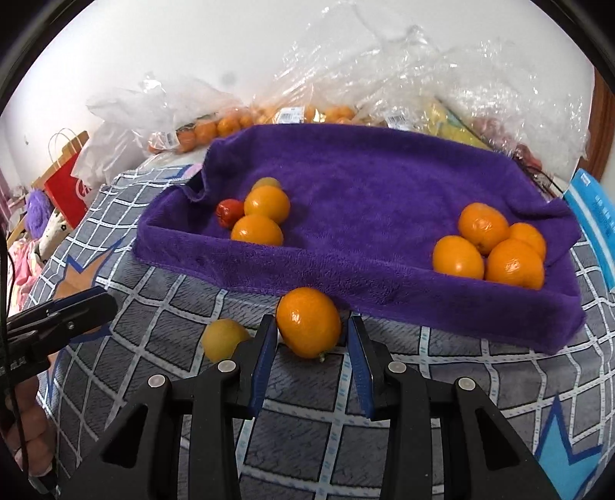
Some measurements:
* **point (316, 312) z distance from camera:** 11 cm.
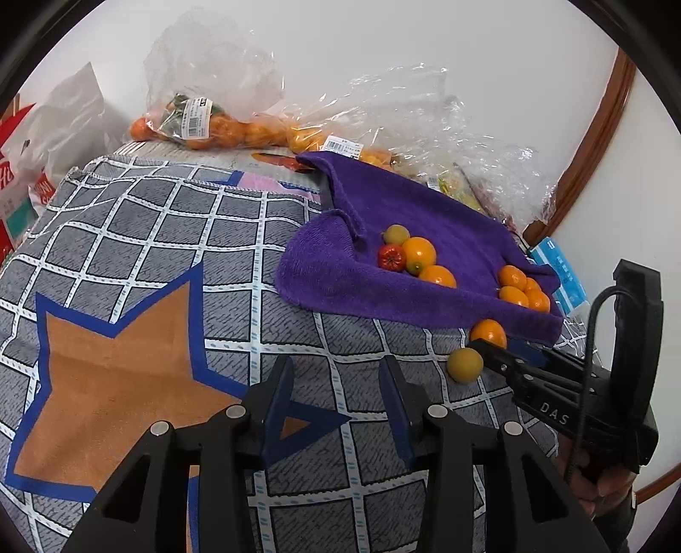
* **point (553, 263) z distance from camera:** 38 cm.
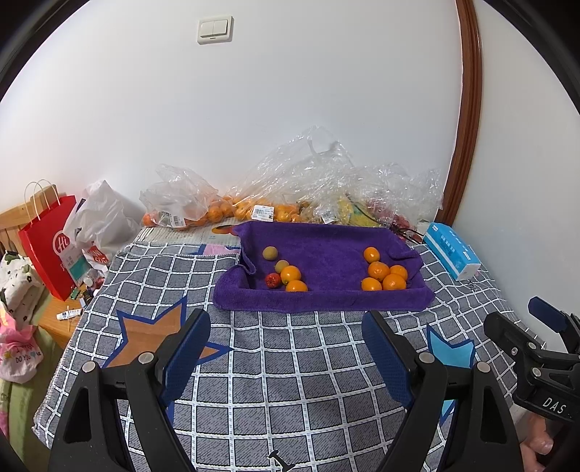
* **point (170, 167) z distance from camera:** 38 cm.
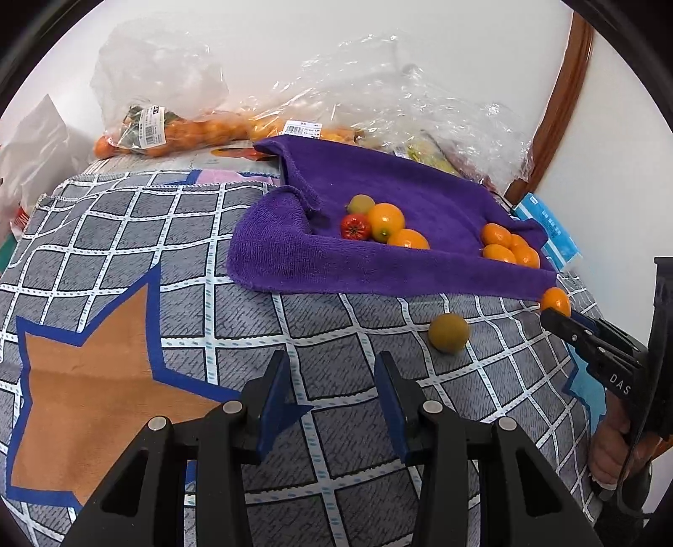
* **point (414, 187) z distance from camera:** 33 cm.
